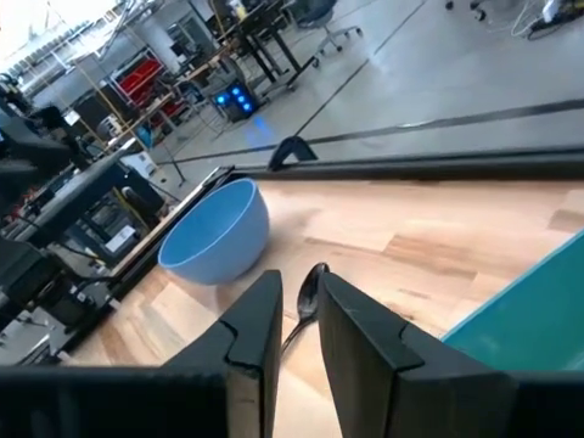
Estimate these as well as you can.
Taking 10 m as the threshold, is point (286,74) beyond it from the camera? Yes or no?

no

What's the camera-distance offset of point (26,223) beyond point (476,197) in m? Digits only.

0.64

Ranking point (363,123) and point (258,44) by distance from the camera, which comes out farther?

point (258,44)

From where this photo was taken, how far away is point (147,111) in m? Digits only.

4.66

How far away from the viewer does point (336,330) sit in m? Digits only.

0.08

